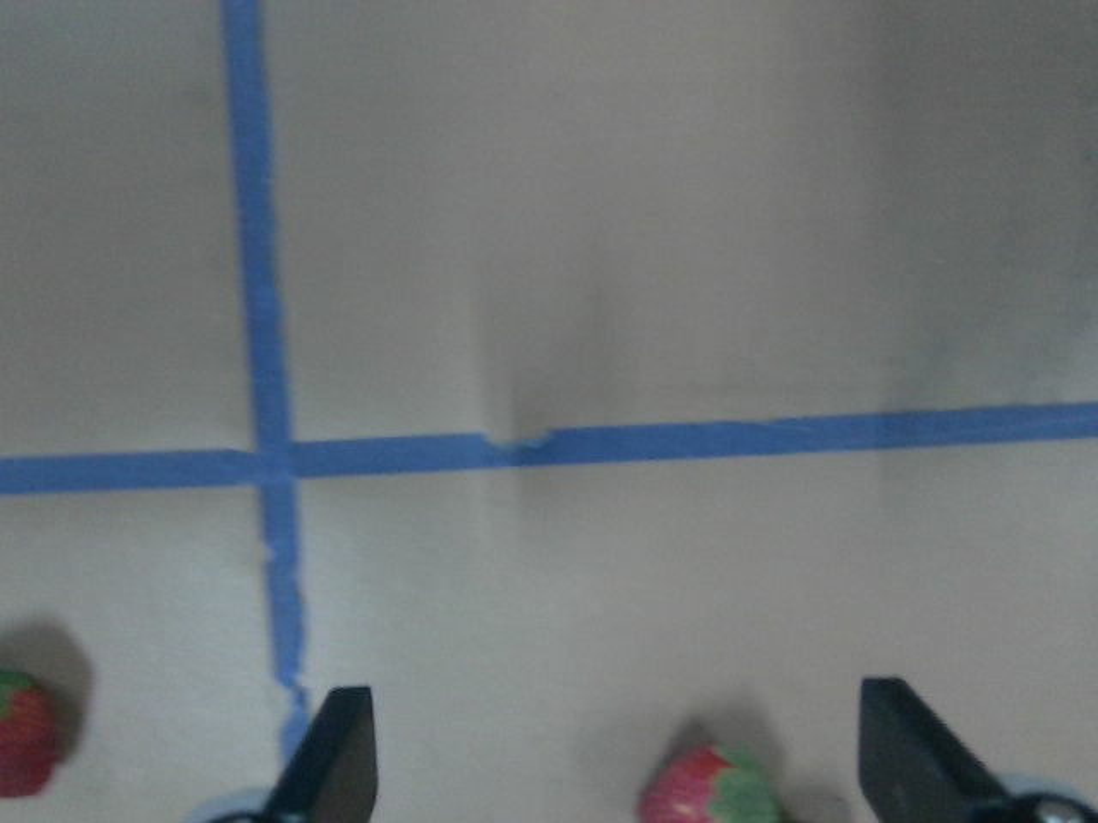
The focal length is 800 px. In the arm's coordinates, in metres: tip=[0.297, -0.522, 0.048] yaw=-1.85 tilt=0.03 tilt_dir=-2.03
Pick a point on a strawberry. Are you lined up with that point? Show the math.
Strawberry: at (28, 732)
Where the gripper would land: (592, 608)
Offset right in the image ≈ -0.141 m
Offset up in the image ≈ -0.023 m
Image right, in the arm's axes = (cos(yaw), sin(yaw)) = (cos(-1.85), sin(-1.85)) = (-0.276, -0.961)
Image up, in the arm's axes = (-sin(yaw), cos(yaw)) = (0.961, -0.276)
Move = offset right · image right + offset up · image up = -0.141 · (-0.276, -0.961) + (-0.023) · (0.961, -0.276) = (0.017, 0.142) m
Goal = tip + move = (0.297, -0.522) + (0.017, 0.142) = (0.314, -0.380) m
Length of the move = √(0.017² + 0.142²) = 0.143 m
Lined up (within 0.02 m)? 0.143 ≥ 0.02, so no
